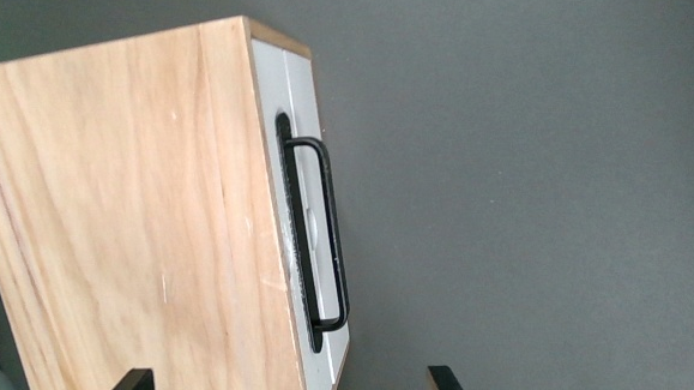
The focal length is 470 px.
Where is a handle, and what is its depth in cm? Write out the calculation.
Location: (319, 325)
Endpoints: (302, 137), (330, 330)
Size in pixels = √((330 - 302)² + (330 - 137)²) = 195 px
Actual size ≈ 16.5 cm
Depth = focal length · actual size / size in pixels = 470 · 16.5 / 195 = 39.8 cm
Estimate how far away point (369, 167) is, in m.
0.52
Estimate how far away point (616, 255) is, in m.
0.50
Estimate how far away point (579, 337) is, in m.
0.53
